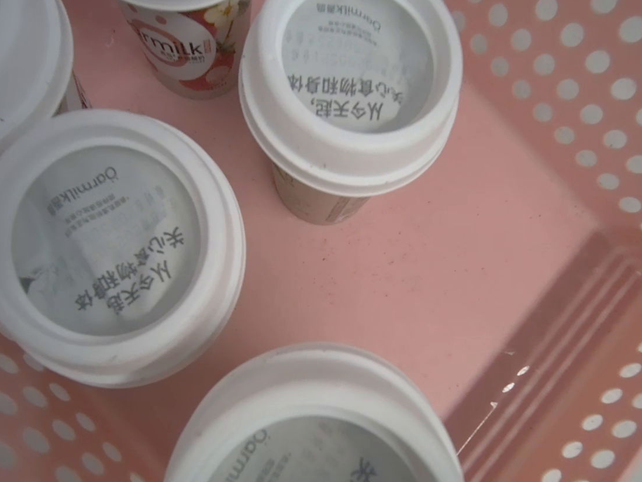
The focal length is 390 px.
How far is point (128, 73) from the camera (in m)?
0.190
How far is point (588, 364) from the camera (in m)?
0.194
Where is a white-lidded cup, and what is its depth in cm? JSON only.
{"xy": [106, 230], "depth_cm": 11.4}
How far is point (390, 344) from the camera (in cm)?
18.7
